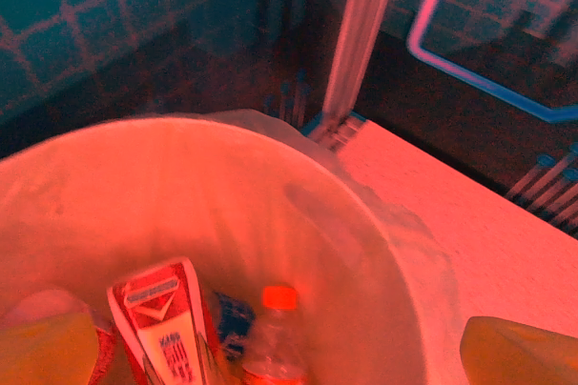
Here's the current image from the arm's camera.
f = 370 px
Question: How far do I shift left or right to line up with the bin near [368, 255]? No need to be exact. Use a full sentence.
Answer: Measured left/right from the fingertips, the bin near [368, 255] sits 5 centimetres to the right.

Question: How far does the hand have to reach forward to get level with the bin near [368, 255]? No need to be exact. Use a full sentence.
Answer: Moving straight along its axis, the tool tip reaches the level of the bin near [368, 255] after 11 centimetres.

